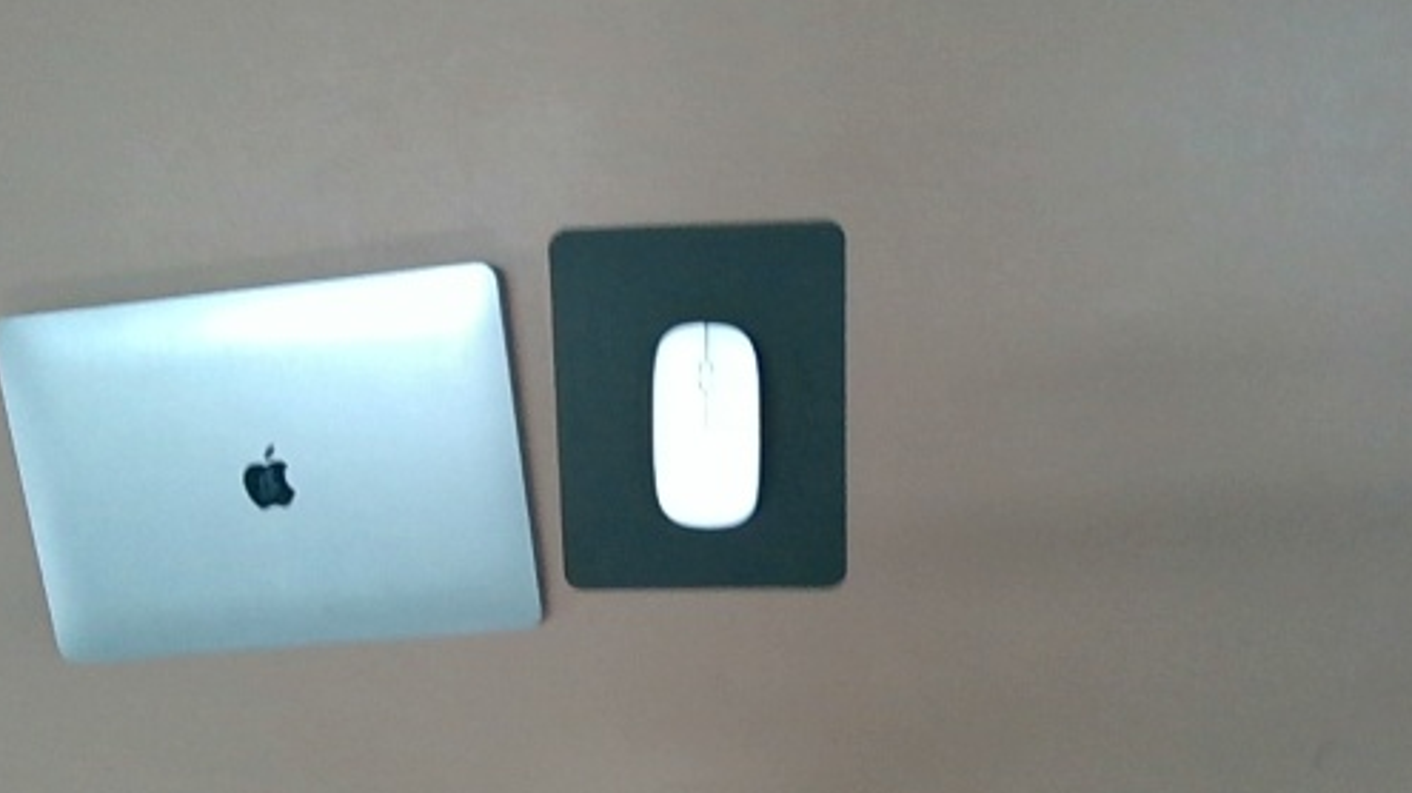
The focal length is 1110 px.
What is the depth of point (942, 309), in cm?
60.9
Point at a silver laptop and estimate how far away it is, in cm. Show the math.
Position in the image: (280, 463)
Edge pixels: (28, 499), (518, 442)
Size in pixels = sqrt((518 - 28)^2 + (499 - 442)^2) = 493 px
Actual size: about 30.0 cm
Distance from the camera = focal length * actual size / size in pixels = 1110 * 30.0 / 493 = 67.5 cm
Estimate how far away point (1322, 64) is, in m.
0.575
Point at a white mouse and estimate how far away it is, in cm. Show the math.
Position in the image: (706, 375)
Edge pixels: (707, 323), (707, 529)
Size in pixels = 529 - 323 = 206 px
Actual size: about 11.4 cm
Distance from the camera = focal length * actual size / size in pixels = 1110 * 11.4 / 206 = 61.4 cm
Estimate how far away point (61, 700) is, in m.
0.681
